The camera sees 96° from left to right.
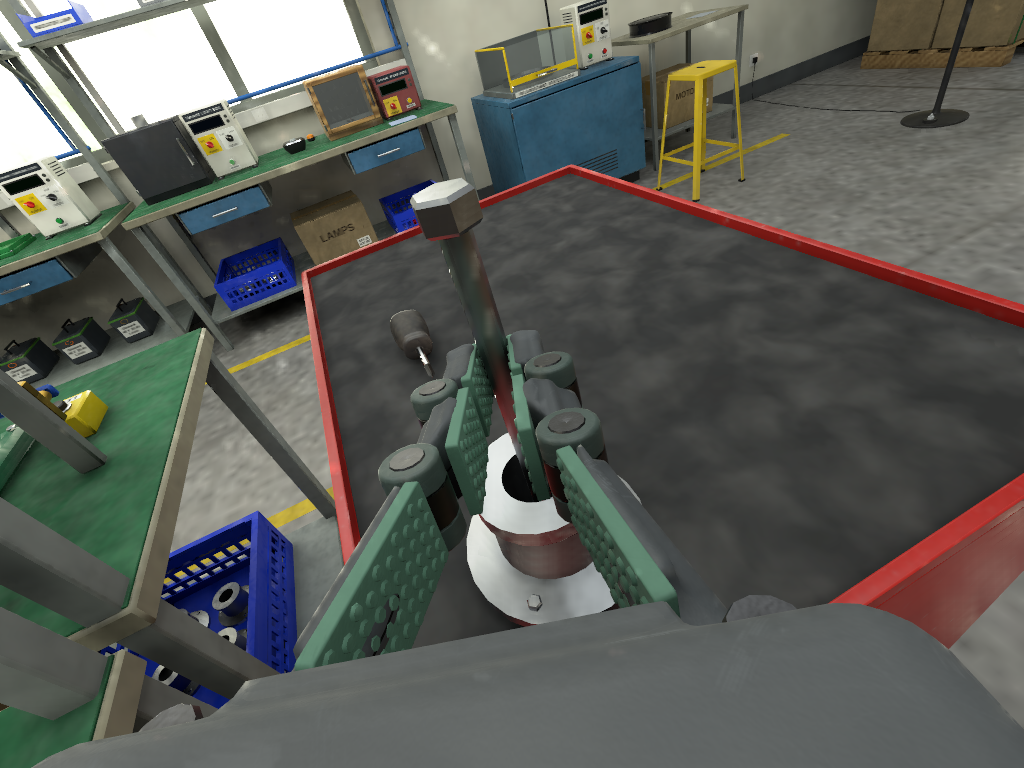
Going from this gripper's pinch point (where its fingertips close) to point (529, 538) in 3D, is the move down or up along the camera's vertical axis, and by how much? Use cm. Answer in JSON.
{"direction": "down", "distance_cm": 6.8}

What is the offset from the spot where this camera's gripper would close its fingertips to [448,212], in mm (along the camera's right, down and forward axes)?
(-14, -51, -35)

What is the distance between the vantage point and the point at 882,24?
374.8 centimetres

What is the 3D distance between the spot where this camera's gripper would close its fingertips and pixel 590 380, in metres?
0.20

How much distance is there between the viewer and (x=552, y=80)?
2.72 meters

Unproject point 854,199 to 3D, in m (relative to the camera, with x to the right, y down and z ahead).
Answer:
(1.764, -0.950, 2.371)

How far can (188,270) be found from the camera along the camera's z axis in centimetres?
307.2

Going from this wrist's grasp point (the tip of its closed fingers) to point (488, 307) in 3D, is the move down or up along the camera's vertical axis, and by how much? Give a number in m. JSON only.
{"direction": "up", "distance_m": 0.028}

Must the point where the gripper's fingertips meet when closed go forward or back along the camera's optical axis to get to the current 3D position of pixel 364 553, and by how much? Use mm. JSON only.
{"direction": "back", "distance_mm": 81}

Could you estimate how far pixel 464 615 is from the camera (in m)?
0.24

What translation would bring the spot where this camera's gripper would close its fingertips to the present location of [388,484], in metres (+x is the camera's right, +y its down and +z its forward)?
(-0.025, 0.023, -0.061)

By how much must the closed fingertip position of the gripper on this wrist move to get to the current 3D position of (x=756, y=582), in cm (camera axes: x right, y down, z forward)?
(12.3, 9.5, 5.3)

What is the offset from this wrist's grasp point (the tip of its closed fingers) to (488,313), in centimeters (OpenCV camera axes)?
(-0.4, -2.6, -0.6)

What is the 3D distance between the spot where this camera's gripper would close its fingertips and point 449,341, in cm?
29.2

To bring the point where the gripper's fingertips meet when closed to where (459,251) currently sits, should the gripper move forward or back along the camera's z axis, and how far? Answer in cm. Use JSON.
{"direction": "back", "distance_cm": 2.3}

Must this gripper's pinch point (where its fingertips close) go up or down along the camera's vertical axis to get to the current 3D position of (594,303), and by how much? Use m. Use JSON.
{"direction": "up", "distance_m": 0.078}

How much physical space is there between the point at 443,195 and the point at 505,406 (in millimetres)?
88

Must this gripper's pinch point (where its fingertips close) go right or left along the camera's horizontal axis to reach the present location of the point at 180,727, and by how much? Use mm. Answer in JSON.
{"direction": "left", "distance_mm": 30}
